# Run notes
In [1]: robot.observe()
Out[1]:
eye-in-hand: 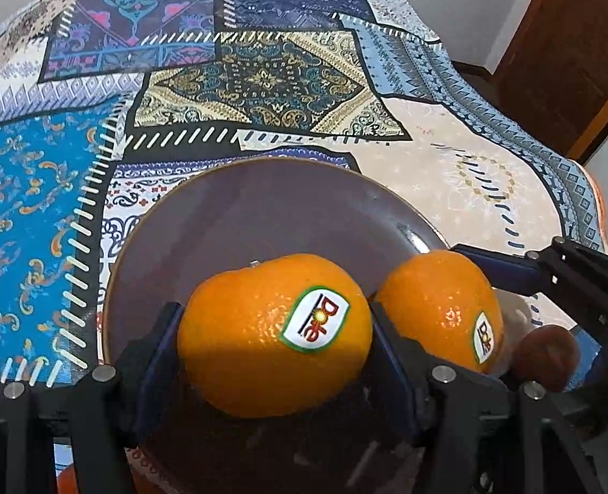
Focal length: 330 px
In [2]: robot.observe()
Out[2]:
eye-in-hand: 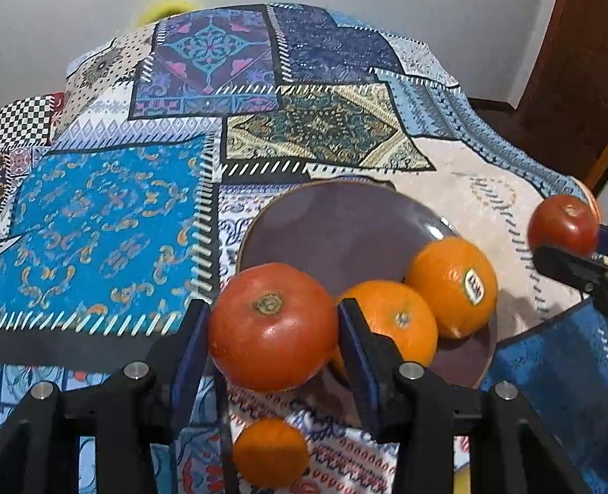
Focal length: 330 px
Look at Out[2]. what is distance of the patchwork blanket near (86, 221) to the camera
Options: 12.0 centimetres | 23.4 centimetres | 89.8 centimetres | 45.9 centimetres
23.4 centimetres
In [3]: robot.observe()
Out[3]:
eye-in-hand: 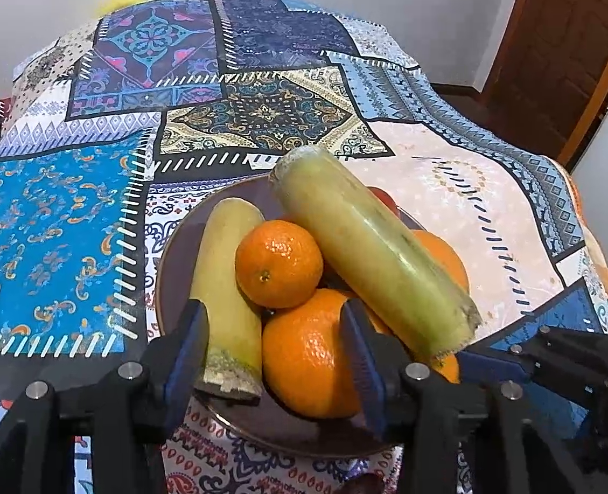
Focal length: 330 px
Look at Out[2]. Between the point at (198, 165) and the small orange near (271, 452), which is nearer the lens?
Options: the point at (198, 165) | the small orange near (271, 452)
the small orange near (271, 452)
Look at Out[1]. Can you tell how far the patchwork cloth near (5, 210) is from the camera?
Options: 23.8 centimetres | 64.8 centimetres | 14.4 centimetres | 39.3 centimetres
14.4 centimetres
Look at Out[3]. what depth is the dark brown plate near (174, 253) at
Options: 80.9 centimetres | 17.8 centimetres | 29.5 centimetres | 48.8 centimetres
17.8 centimetres
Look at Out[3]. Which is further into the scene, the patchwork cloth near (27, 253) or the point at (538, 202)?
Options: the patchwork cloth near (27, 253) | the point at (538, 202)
the point at (538, 202)
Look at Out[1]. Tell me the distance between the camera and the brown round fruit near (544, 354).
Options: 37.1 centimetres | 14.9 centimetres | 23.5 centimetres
14.9 centimetres
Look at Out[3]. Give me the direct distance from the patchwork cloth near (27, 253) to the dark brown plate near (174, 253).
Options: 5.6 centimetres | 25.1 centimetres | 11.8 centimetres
11.8 centimetres
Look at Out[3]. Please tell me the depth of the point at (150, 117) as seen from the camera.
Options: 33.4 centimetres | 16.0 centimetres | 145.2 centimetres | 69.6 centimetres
33.4 centimetres
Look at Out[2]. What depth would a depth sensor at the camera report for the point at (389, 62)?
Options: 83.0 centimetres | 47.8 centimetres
47.8 centimetres
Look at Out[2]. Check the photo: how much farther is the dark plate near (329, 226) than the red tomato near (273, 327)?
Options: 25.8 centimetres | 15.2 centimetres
15.2 centimetres
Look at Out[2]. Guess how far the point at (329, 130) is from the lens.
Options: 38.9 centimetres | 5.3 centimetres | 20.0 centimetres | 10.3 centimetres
38.9 centimetres
